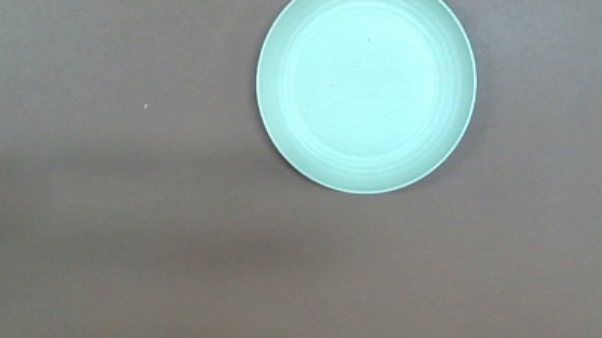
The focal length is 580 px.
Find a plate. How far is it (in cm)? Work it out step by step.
Pixel: (365, 61)
Edges: (257, 81), (476, 81)
Apparent span = 476 - 257 = 219 px
Real span ≈ 22.6 cm
Depth = focal length · real span / apparent span = 580 · 22.6 / 219 = 59.9 cm
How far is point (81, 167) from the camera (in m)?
0.634
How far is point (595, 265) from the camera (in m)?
0.635
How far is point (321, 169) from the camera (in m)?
0.615
